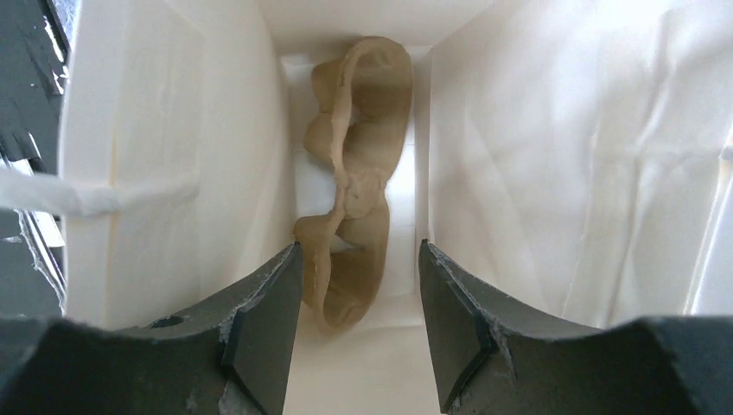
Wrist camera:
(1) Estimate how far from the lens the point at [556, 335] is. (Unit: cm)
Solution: From the viewpoint of this photo, the point at [556, 335] is 6.2 centimetres away.
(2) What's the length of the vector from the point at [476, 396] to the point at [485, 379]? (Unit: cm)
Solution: The distance of the point at [476, 396] from the point at [485, 379] is about 0.8 centimetres.
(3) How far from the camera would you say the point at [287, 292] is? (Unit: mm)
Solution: The camera sees the point at [287, 292] at a depth of 121 millimetres.
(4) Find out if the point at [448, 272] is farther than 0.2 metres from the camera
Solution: no
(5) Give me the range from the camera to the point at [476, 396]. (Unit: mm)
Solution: From where the picture was taken, the point at [476, 396] is about 78 millimetres away.
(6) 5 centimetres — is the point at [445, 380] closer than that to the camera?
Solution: no
